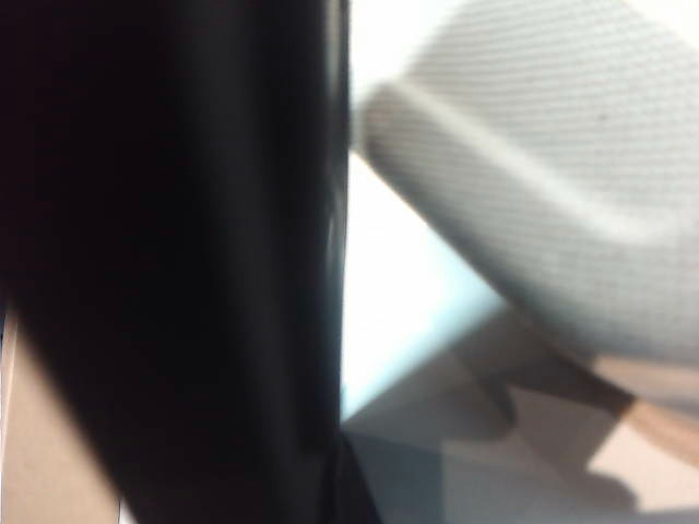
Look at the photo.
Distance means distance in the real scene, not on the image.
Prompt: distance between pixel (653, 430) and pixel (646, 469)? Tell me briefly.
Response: About 0.8 cm apart.

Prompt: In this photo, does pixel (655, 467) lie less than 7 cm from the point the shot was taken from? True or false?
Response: false

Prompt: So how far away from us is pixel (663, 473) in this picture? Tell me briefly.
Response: Approximately 9.2 cm.

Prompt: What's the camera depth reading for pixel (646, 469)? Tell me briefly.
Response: The depth is 9.5 cm.

